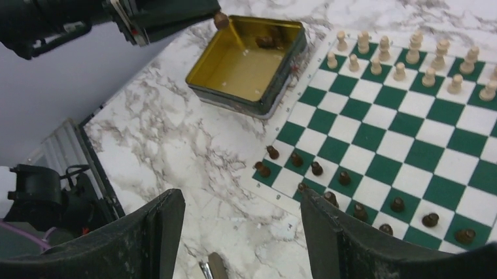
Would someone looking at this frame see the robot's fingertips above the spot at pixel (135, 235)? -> Yes
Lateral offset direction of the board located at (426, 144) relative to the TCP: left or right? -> Right
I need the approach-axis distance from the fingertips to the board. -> About 0.174 m
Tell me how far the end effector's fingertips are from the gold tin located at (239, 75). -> About 0.438 m
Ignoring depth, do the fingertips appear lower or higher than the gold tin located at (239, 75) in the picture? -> Lower
